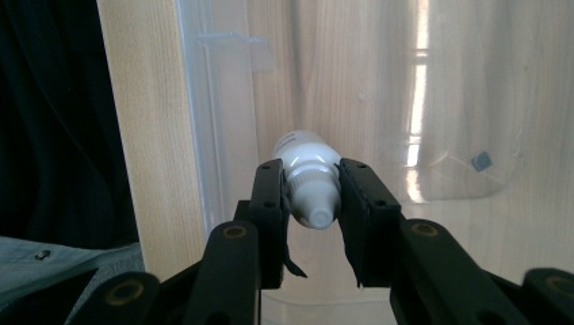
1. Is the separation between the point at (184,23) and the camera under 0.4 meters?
yes
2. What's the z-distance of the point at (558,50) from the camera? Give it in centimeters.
17.8 centimeters
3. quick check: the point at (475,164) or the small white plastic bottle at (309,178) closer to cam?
the small white plastic bottle at (309,178)
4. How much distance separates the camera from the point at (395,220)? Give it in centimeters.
7.3 centimeters
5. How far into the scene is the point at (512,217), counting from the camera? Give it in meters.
0.203 meters
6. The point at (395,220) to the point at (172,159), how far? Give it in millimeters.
159 millimeters
